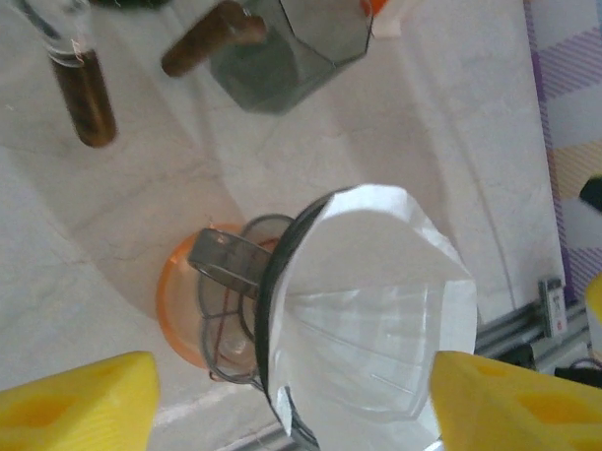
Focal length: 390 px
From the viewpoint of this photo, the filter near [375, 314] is 192 mm away.
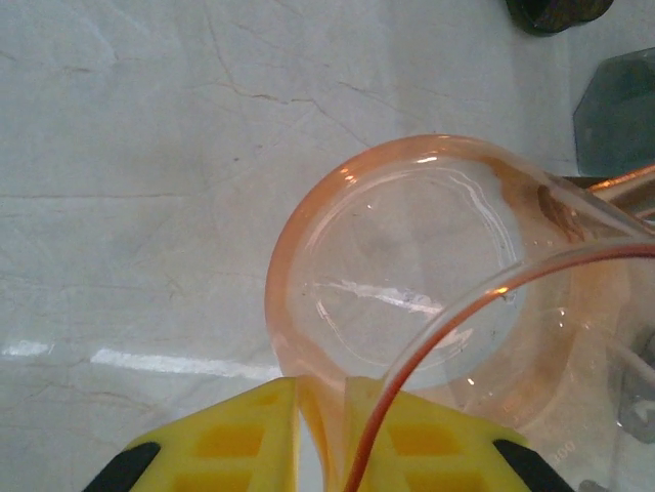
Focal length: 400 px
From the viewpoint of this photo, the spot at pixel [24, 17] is 145 mm away.
